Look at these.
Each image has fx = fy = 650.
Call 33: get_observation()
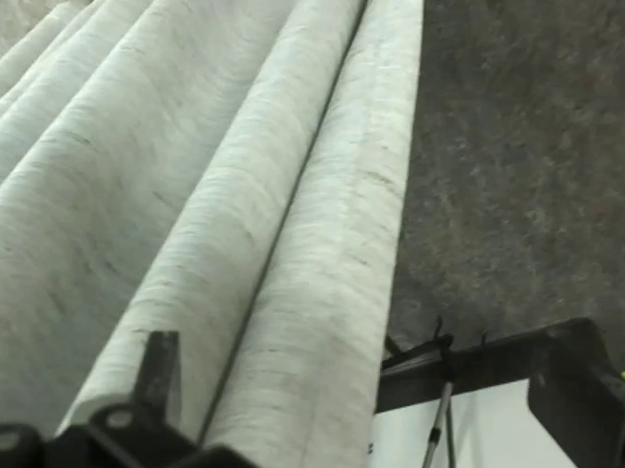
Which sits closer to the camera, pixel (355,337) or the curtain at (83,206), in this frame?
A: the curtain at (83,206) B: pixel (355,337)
B
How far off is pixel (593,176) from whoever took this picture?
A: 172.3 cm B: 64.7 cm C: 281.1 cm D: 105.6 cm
A
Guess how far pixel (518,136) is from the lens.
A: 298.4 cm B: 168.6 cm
B
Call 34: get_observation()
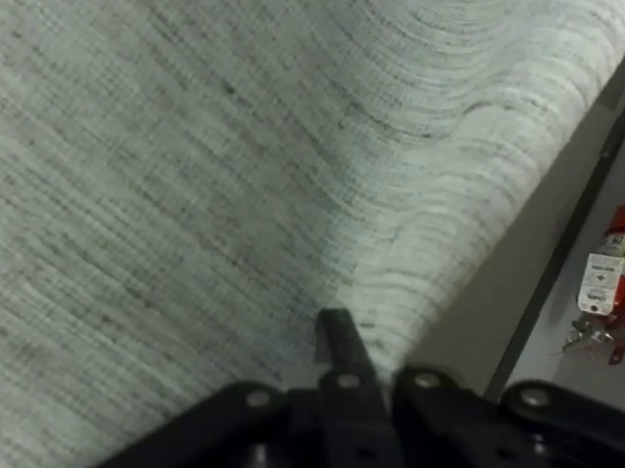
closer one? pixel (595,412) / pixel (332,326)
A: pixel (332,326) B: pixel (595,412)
B
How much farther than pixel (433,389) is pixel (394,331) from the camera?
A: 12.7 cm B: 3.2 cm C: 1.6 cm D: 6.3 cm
B
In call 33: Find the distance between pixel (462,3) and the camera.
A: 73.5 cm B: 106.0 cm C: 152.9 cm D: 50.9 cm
C
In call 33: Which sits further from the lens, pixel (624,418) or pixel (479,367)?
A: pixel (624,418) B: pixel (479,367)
B
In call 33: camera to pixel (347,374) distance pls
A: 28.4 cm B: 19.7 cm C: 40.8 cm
A
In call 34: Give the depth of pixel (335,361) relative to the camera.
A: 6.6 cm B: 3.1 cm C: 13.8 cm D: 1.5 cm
C
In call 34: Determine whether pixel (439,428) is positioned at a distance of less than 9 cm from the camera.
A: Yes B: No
B
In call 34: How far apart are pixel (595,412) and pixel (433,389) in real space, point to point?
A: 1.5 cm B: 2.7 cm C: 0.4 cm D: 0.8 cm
B
